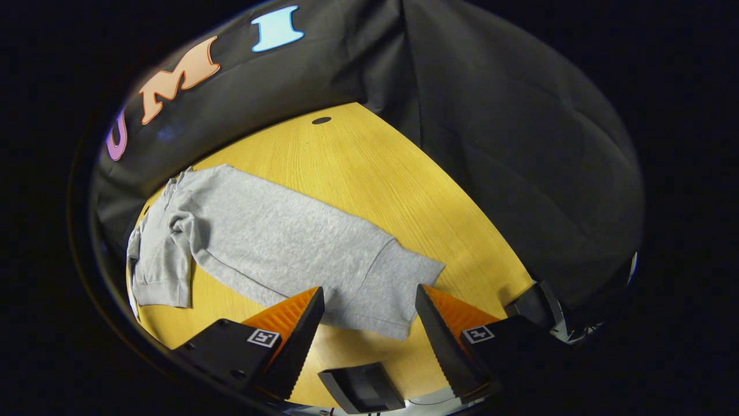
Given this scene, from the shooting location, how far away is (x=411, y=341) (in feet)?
0.41

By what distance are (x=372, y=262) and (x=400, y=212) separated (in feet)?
0.25

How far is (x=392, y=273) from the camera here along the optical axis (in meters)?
0.17

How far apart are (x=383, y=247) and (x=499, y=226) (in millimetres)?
598

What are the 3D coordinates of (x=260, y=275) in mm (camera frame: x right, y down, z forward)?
(-125, 81, 173)

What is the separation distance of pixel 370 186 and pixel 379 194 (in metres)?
0.02

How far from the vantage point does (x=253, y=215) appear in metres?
0.24

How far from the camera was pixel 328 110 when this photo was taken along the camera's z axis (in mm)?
499

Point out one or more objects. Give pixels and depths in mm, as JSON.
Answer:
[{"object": "sleeve cuff", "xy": [398, 289], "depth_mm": 158}]

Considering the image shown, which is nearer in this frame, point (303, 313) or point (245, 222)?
point (303, 313)

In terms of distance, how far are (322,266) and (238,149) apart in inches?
18.47

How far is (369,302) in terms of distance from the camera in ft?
0.50

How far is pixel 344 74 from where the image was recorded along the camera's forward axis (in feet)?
1.47

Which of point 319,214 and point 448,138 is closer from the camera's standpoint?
point 319,214

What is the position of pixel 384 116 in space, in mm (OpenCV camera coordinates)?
(56, -421, 622)

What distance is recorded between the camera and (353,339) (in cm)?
13.0

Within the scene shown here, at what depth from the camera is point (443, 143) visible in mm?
629

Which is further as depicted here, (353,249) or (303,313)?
(353,249)
